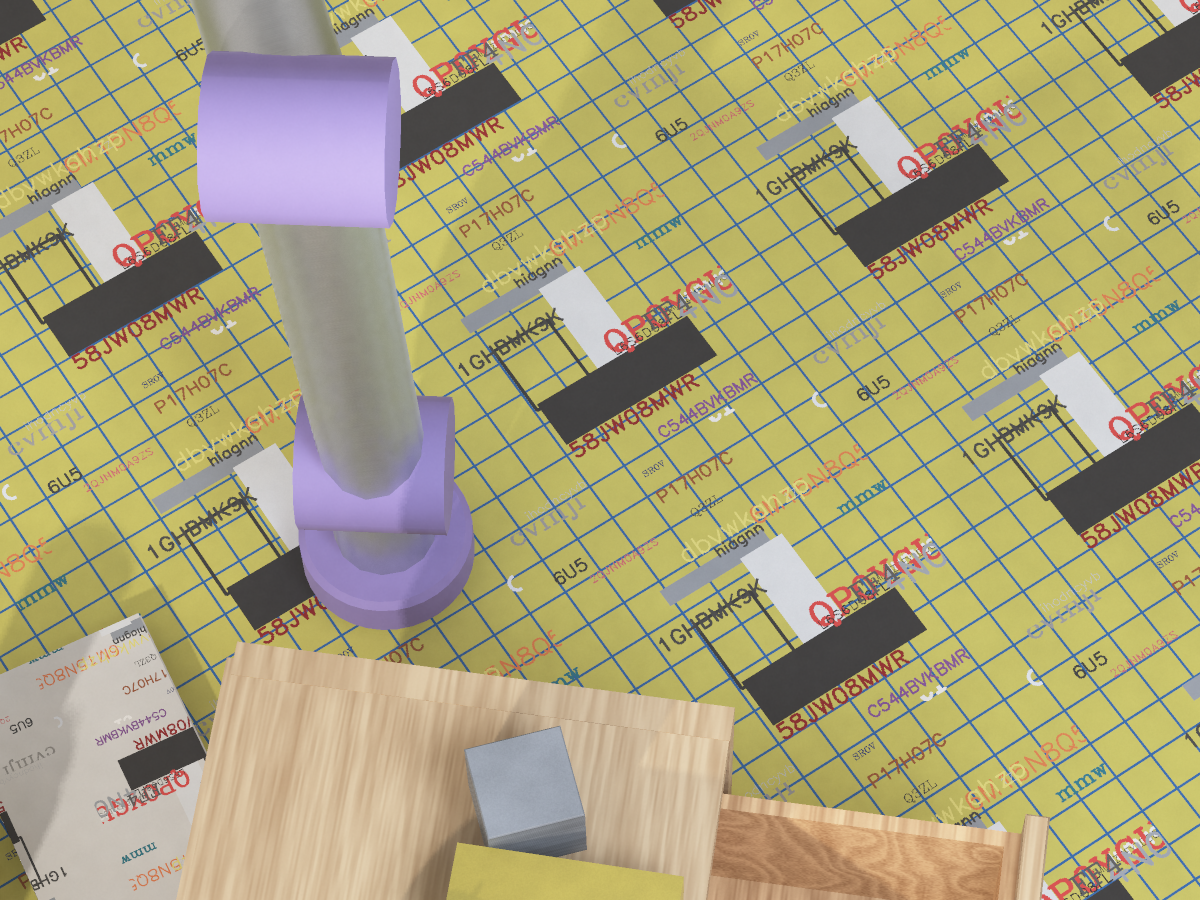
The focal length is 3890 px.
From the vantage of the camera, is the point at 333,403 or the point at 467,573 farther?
the point at 467,573

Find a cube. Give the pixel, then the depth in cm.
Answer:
[527, 794], 185.0 cm

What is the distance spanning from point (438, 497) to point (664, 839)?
1.094ft

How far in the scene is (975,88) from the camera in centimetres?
243.4

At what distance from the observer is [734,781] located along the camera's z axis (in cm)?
223.0

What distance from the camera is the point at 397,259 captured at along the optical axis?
7.828ft

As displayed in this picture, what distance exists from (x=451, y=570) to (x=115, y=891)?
26.7 centimetres

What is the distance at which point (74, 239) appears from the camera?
2396 millimetres

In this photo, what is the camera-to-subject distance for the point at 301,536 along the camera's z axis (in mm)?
2267

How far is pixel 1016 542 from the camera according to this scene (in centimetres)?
229.4

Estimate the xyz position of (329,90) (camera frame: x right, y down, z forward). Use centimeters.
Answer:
(-12.1, -16.1, 173.6)

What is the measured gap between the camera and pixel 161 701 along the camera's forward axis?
2.237 metres

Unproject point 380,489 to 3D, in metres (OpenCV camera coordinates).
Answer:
(-0.121, 0.022, 2.144)

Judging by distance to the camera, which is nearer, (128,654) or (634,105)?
(128,654)

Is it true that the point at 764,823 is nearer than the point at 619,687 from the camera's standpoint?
Yes

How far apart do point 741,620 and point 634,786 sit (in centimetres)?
38.4

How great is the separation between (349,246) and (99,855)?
519 mm

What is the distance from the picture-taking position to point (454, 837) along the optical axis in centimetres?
189.1
